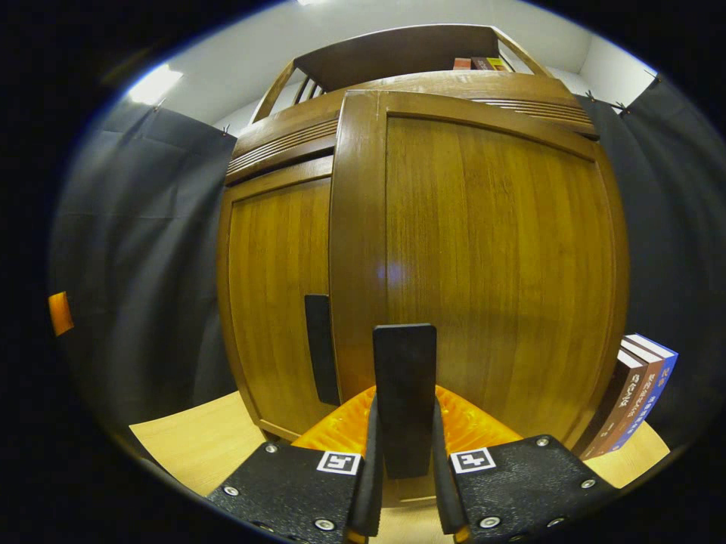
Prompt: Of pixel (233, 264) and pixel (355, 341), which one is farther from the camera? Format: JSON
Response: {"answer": "pixel (233, 264)"}

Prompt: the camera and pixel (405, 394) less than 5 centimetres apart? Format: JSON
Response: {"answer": false}

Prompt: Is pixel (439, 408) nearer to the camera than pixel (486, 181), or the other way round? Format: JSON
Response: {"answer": "pixel (439, 408)"}

